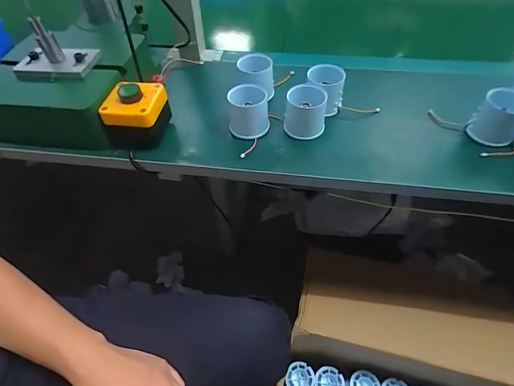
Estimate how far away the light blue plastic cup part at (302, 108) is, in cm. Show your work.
Opposite edges: (305, 83), (305, 140)
Actual span ≈ 7.7 cm
Apparent span = 140 − 83 = 57 px
Focal length ≈ 320 px
Depth = focal length × actual span / apparent span = 320 × 7.7 / 57 = 43.2 cm
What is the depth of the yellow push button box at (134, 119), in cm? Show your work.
Opposite edges: (98, 115), (171, 115)
Actual span ≈ 9.7 cm
Apparent span = 171 − 98 = 73 px
Depth = focal length × actual span / apparent span = 320 × 9.7 / 73 = 42.5 cm
